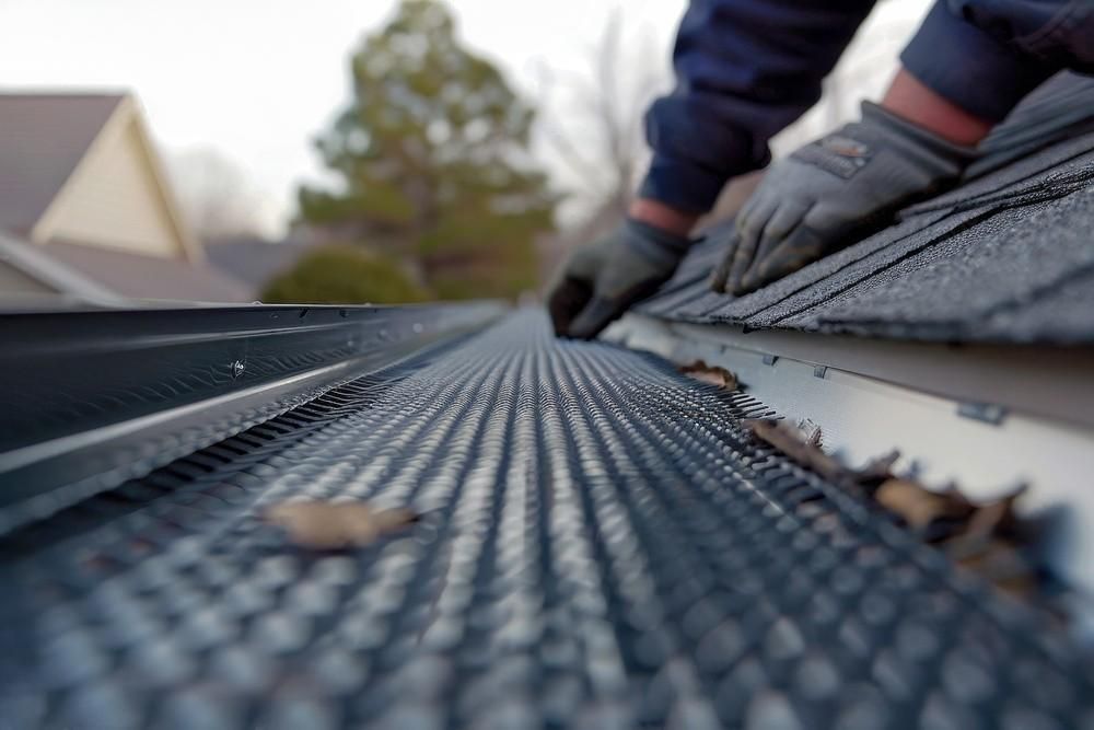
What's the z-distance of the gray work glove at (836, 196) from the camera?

Its depth is about 0.487 metres.

